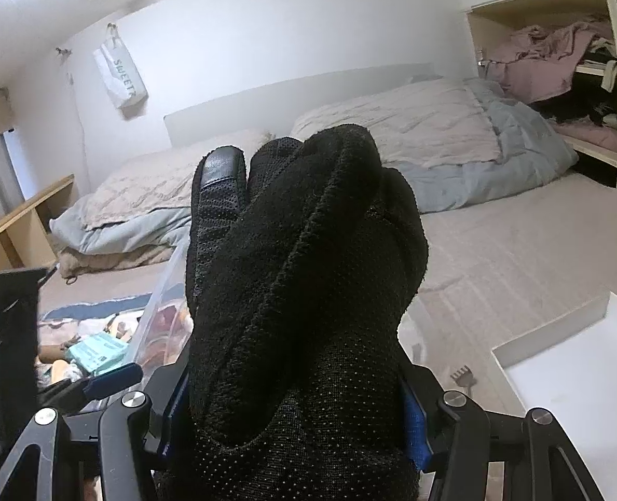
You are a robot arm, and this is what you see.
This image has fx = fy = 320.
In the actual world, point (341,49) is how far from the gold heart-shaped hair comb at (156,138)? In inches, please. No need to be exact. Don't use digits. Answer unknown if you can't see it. unknown
At what distance from the camera does point (85,276) appear? In inches, please. No need to be exact. Don't use digits. Thirty-seven inches
Give the pixel coordinates of the black knit glove. Answer unknown if you can't see it. (302,292)
Checking: how far is point (39,201) from my camera right now? In inches, please. No need to be exact. Don't use digits. Thirty-eight inches
